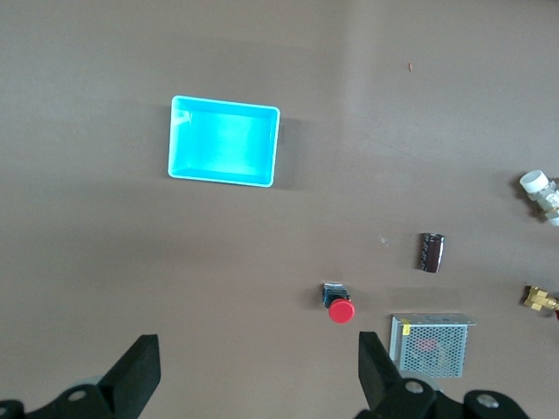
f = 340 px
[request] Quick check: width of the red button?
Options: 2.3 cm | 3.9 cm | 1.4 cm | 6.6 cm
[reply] 3.9 cm
